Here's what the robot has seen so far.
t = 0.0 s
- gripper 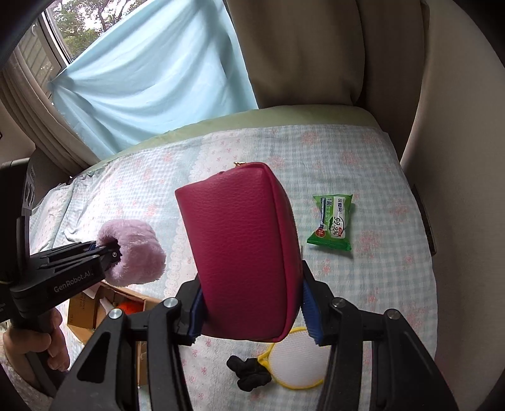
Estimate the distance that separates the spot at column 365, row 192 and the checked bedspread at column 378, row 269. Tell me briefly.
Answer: Somewhere around 15.8 cm.
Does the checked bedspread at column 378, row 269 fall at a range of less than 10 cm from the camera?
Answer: no
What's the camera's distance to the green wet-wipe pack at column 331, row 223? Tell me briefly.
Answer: I'd say 29.9 cm.
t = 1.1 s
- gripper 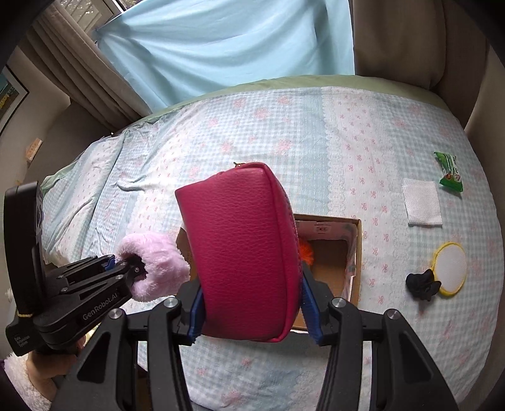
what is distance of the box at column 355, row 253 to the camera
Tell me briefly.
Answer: Roughly 25.6 cm.
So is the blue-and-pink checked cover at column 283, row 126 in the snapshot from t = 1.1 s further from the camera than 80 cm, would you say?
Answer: no
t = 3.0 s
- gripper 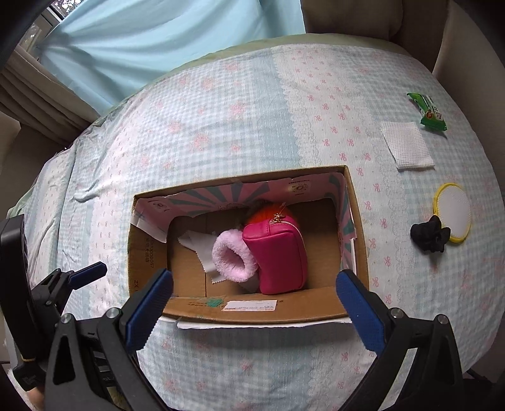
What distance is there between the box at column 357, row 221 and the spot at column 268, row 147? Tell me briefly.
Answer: I'd say 22.5 cm.
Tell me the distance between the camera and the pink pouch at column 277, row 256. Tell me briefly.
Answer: I'd say 22.7 cm.
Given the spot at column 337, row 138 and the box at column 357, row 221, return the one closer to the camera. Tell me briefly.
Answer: The box at column 357, row 221, it seems.
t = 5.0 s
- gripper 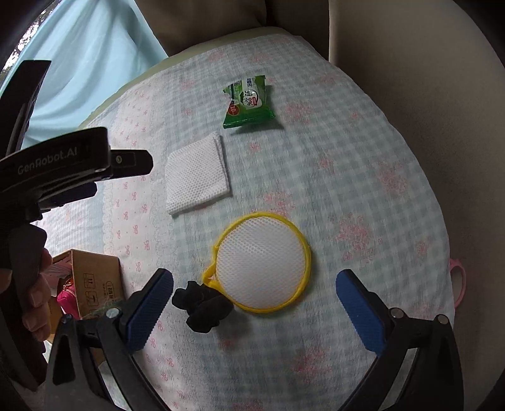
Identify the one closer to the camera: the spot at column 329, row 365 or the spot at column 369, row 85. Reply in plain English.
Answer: The spot at column 329, row 365, by the look of it.
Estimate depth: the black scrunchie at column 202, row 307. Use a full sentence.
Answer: The black scrunchie at column 202, row 307 sits about 18.7 cm away.
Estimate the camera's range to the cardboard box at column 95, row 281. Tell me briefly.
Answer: Looks like 20.3 cm.
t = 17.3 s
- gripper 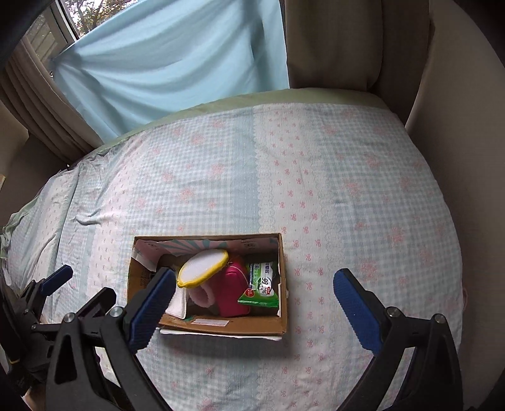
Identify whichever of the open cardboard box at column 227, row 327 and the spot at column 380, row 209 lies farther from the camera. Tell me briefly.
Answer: The spot at column 380, row 209 is deeper.
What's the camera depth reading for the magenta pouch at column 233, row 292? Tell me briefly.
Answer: 32.5 cm or so.
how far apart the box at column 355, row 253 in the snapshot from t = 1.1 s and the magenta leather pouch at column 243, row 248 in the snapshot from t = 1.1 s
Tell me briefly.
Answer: I'd say 23.2 cm.
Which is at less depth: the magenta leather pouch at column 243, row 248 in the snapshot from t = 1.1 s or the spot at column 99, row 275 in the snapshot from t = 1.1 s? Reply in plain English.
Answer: The magenta leather pouch at column 243, row 248 in the snapshot from t = 1.1 s.
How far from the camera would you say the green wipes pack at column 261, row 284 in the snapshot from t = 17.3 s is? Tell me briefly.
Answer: 32.6 cm, roughly.
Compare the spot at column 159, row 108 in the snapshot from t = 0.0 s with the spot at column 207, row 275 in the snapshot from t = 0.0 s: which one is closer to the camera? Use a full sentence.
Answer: I'd say the spot at column 207, row 275 in the snapshot from t = 0.0 s.
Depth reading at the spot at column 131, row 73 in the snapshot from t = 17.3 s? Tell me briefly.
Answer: Around 64.9 cm.
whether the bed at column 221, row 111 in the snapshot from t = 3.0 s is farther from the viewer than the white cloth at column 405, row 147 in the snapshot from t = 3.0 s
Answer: yes
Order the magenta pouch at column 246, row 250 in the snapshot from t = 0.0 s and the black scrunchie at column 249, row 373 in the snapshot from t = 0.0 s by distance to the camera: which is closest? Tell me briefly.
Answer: The magenta pouch is the nearer one.
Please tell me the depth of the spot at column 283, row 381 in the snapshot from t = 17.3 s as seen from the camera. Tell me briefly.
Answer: I'd estimate 28.2 cm.
